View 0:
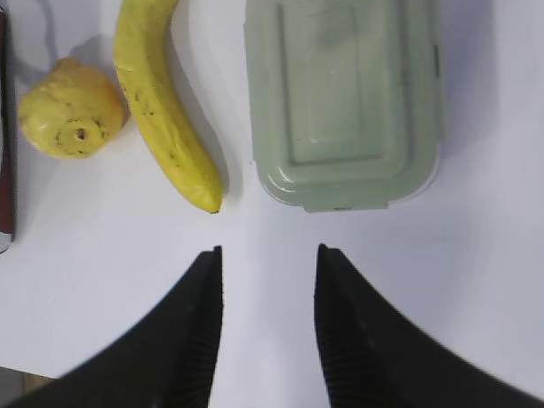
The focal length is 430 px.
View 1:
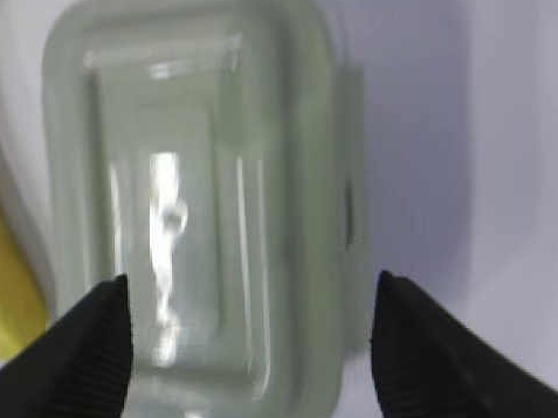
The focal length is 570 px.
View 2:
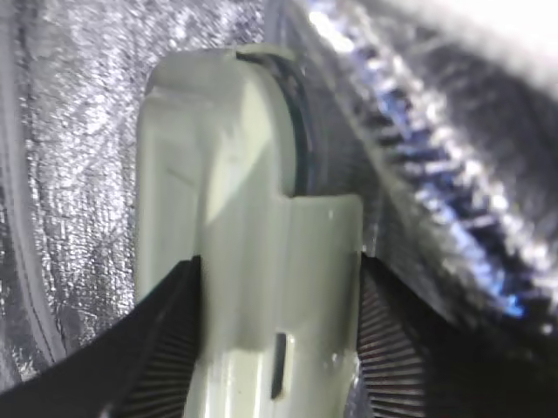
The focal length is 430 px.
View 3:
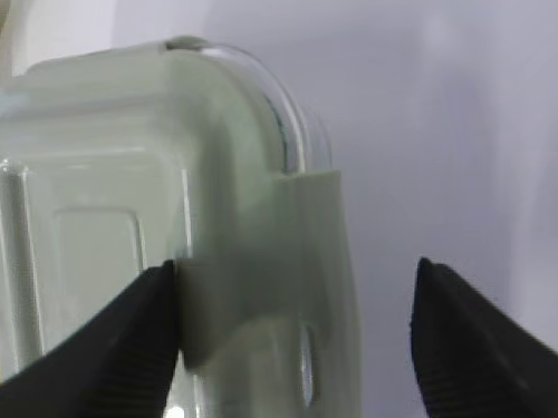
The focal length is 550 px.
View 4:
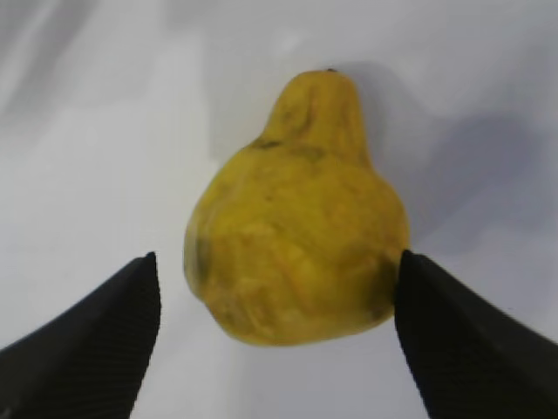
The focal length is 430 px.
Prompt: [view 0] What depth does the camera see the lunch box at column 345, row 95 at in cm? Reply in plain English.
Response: 23.5 cm.

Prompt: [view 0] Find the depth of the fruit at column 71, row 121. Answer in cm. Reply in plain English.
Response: Its depth is about 31.6 cm.

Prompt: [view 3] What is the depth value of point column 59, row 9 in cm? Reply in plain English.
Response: I'd estimate 21.1 cm.

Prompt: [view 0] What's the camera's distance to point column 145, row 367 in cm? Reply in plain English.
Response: Maybe 6.9 cm.

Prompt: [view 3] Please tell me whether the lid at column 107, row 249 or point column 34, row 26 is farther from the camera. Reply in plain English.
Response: Point column 34, row 26 is the more distant one.

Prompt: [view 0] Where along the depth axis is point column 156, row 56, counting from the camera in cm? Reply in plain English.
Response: Looks like 32.0 cm.

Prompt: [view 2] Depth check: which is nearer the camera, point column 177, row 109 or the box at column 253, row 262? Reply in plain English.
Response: The box at column 253, row 262 is nearer the lens.

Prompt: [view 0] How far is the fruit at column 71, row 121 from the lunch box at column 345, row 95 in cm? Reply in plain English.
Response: Around 20.3 cm.

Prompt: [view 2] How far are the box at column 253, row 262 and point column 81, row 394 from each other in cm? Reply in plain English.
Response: The distance is about 4.6 cm.

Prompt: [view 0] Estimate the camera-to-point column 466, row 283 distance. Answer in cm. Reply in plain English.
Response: It's roughly 27.6 cm from the lens.

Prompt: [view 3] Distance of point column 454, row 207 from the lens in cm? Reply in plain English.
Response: 15.1 cm or so.

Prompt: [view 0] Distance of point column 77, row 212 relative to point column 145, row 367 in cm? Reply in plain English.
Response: 35.4 cm or so.

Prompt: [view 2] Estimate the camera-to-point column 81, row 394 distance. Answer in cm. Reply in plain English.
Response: Looks like 6.1 cm.

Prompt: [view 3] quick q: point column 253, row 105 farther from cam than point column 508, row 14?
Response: No

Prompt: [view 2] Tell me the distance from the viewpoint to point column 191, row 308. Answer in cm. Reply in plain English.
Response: Roughly 10.1 cm from the viewpoint.

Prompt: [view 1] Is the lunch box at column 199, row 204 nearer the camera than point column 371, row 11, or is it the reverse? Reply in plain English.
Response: Pretty sure it's the lunch box at column 199, row 204.

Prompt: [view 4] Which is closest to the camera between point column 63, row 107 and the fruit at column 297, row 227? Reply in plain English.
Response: The fruit at column 297, row 227, it seems.

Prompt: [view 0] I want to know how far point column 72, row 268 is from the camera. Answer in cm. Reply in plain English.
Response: Roughly 39.4 cm.

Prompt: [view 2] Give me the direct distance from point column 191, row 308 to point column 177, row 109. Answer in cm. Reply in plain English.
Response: It comes to 5.7 cm.

